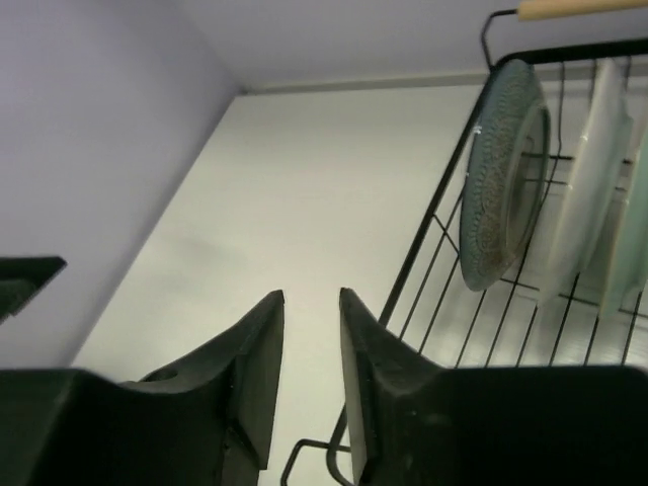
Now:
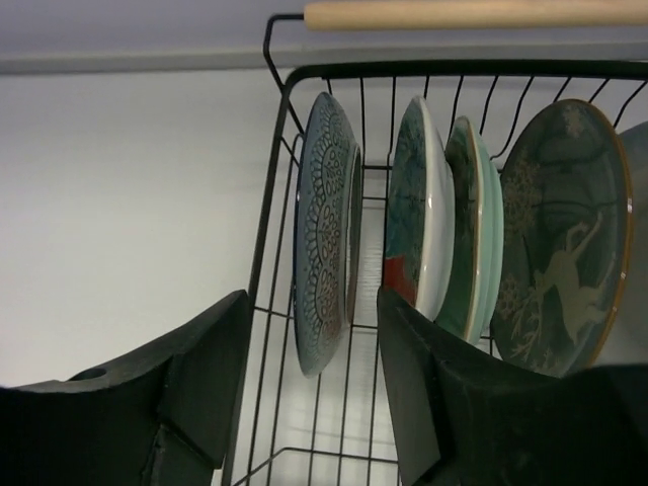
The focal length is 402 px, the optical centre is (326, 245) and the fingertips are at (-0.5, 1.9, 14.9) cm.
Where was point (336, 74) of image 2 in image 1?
[541, 58]
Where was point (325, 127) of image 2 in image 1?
[514, 73]
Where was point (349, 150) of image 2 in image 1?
[534, 101]
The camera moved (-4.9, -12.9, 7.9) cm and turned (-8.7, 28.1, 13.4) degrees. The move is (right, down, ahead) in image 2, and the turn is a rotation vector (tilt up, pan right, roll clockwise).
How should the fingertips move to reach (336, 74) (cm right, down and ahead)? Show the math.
Same point in image 1: (541, 58)
Lens distortion: small
Without the rotation = (541, 58) rotated by (8.7, -28.1, -13.4) degrees = (282, -21)
Parallax in y = -21 - 74 = -95 px
Pixels from centre = -21 - 245 = -266 px
Depth = (focal length * move down - pixels from centre * move ahead) / parallax = (402 * (-12.9) - (-266) * 7.9) / (-95) = (-5185.8 - (-2101.4)) / (-95) = -3084.4 / (-95) = 32.5 cm
Right of the camera ≈ 0.9 cm
Down from the camera ≈ -14.0 cm
From the fingertips = (right, down, depth) - fingertips = (0.9, -14.0, 32.5) - (-0.5, 1.9, 14.9) = (1.4, -15.9, 17.6) cm
Between the fingers? no
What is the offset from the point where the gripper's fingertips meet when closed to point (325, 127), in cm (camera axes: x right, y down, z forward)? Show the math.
Same point in image 1: (514, 73)
Lens distortion: small
Without the rotation = (514, 73) rotated by (8.7, -28.1, -13.4) degrees = (261, -6)
Parallax in y = -6 - 127 = -133 px
Pixels from centre = -6 - 245 = -251 px
Depth = (focal length * move down - pixels from centre * move ahead) / parallax = (402 * (-12.9) - (-251) * 7.9) / (-133) = (-5185.8 - (-1982.9)) / (-133) = -3202.9 / (-133) = 24.1 cm
Right of the camera = (x - centre x) * depth / focal length = (325 - 326) * 24.1 / 402 = -0.1 cm
Down from the camera = (y - centre y) * depth / focal length = (127 - 245) * 24.1 / 402 = -7.1 cm
From the fingertips = (right, down, depth) - fingertips = (-0.1, -7.1, 24.1) - (-0.5, 1.9, 14.9) = (0.4, -9.0, 9.2) cm
Between the fingers? no
